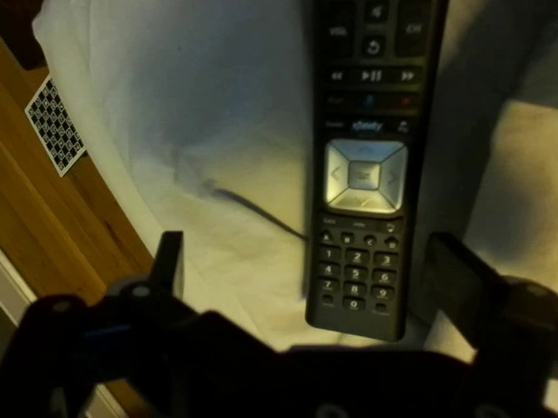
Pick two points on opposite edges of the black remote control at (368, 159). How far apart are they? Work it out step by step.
True size ≈ 4.4 cm
Edges: (313, 158), (422, 161)
Size in pixels = √((422 - 313)² + (161 - 158)²) = 109 px
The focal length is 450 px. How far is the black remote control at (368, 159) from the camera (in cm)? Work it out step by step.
Depth = focal length · true size / size in pixels = 450 · 4.4 / 109 = 18.2 cm
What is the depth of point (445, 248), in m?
0.14
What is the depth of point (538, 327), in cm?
9.3
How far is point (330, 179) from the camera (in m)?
0.20
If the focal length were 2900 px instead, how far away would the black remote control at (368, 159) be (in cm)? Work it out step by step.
Depth = focal length · true size / size in pixels = 2900 · 4.4 / 109 = 117.1 cm
